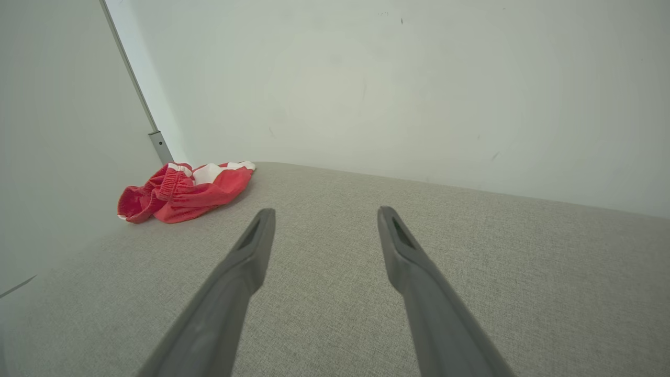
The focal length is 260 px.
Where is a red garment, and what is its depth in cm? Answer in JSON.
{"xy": [182, 191], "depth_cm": 35.7}
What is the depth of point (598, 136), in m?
0.393
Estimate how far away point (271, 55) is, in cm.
65.1
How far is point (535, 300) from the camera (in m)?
0.198
